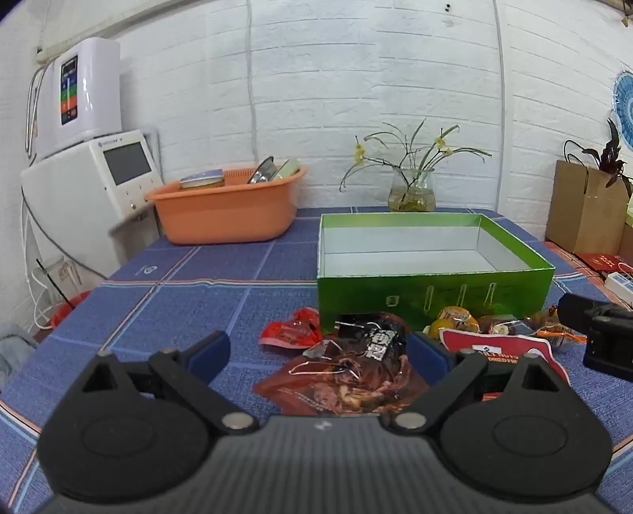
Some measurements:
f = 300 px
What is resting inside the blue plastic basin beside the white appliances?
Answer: The basin is orange rather than blue, and it holds a few small items, including a metallic one.
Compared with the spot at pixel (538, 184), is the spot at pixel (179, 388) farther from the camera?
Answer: No.
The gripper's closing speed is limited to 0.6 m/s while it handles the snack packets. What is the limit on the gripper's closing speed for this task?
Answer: 0.6 m/s
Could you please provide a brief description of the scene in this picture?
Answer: A black gripper faces a table covered with a blue cloth, on which wrapped snacks lie near an open green box in front of a white brick wall.
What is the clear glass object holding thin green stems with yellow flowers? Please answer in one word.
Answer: Vase
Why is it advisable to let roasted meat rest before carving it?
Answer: Resting allows the juices to redistribute, so that less liquid is lost when the meat is cut.
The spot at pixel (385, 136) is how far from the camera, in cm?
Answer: The depth is 67.2 centimeters.
